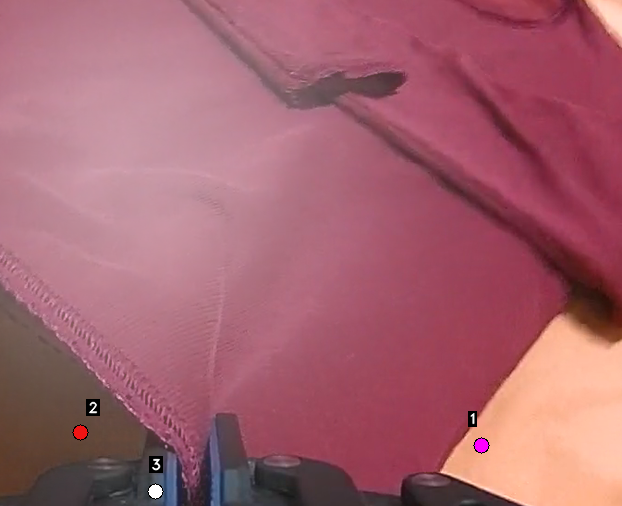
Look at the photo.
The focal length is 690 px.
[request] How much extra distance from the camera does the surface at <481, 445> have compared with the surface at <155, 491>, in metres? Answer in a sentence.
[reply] From the camera, the surface at <481, 445> is more distant than the surface at <155, 491> by 0.171 m.
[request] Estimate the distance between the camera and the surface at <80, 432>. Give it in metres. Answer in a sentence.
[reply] The camera sees the surface at <80, 432> at a depth of 0.222 m.
